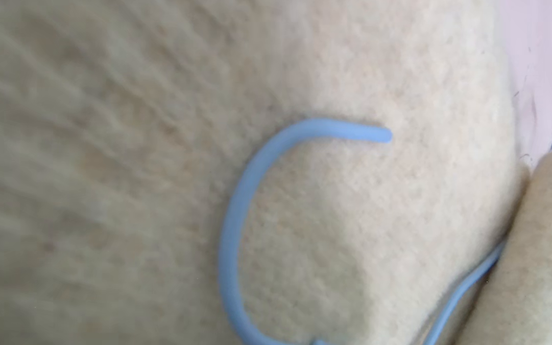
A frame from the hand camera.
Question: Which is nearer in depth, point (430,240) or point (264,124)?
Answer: point (264,124)

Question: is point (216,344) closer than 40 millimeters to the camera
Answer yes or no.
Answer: no

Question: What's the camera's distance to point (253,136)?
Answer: about 64 millimeters

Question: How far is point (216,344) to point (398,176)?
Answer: about 61 millimeters

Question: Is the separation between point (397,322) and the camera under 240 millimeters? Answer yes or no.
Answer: yes

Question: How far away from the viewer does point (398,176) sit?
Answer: about 94 millimeters

